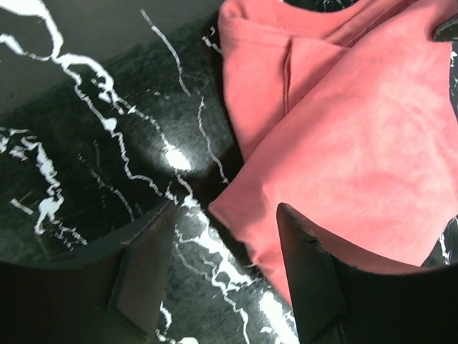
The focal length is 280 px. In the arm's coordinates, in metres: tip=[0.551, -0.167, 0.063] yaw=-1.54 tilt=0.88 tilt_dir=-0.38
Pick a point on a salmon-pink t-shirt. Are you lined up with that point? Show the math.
Salmon-pink t-shirt: at (358, 144)
Going straight down, the gripper lands at: (209, 202)
Gap right in the picture ≈ 0.095 m
Gap up in the picture ≈ 0.037 m
Picture right, in the arm's axes = (cos(yaw), sin(yaw)) = (cos(-1.54), sin(-1.54)) = (0.031, -1.000)
Picture up, in the arm's axes = (-sin(yaw), cos(yaw)) = (1.000, 0.031)
Move = gap right · picture right + gap up · picture up = 0.095 · (0.031, -1.000) + 0.037 · (1.000, 0.031) = (0.040, -0.094) m
Goal = tip + move = (0.551, -0.167) + (0.040, -0.094) = (0.591, -0.261) m
Length of the move = √(0.040² + (-0.094)²) = 0.102 m
Lined up (within 0.02 m)? 0.102 ≥ 0.02, so no
